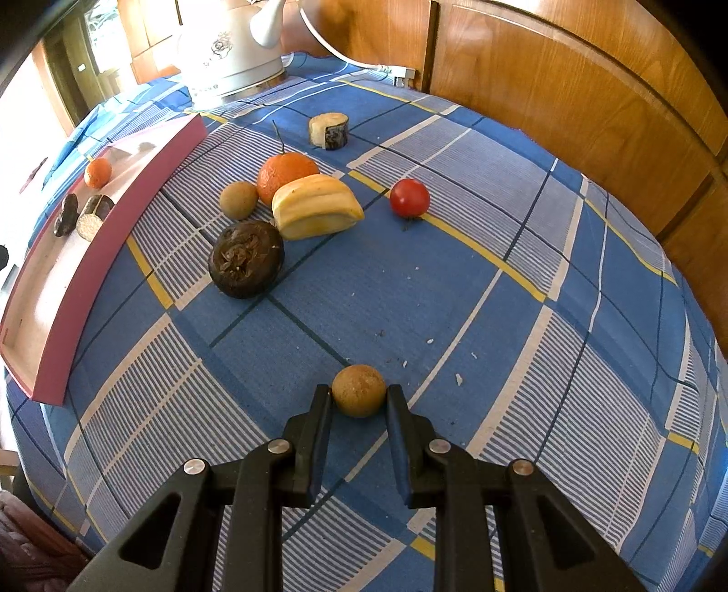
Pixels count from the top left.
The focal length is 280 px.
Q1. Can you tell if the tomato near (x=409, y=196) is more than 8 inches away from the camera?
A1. No.

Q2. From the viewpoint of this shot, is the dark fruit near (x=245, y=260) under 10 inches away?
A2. Yes.

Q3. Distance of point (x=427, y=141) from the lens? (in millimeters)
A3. About 213 millimeters.

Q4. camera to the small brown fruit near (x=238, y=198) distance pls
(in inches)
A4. About 6.1 inches.

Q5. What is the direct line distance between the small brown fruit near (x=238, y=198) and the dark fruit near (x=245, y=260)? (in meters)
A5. About 0.055 meters.

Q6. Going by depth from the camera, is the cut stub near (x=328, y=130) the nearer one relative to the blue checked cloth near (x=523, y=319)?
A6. No.

